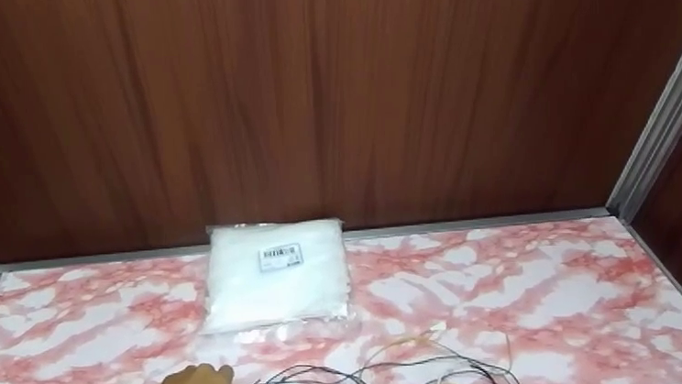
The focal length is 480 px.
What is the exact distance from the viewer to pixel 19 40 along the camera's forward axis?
0.608 m

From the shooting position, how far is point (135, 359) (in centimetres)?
67.2

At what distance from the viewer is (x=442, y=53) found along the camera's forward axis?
727mm

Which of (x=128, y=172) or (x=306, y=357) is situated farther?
(x=128, y=172)

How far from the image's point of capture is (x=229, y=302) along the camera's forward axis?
0.723 metres

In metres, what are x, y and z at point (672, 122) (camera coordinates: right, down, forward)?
(0.526, -0.110, 0.843)

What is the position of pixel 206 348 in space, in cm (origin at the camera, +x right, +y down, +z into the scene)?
(-19.9, 23.2, 68.8)

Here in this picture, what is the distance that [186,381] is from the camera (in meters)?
0.544

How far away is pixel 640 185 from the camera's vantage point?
92.5 centimetres

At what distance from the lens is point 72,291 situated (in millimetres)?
761

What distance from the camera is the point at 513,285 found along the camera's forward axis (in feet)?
2.621

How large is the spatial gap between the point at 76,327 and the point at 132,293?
0.099 meters

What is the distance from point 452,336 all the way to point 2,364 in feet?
2.186

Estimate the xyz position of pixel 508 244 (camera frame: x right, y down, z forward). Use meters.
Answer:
(0.286, 0.093, 0.867)

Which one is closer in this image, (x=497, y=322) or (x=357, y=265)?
(x=497, y=322)

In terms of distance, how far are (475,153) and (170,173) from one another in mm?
515

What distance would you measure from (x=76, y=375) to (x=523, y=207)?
0.827 metres

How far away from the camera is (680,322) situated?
0.748 meters

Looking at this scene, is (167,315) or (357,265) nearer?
(167,315)

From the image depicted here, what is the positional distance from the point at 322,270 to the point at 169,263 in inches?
10.80

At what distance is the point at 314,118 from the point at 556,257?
46.5 centimetres
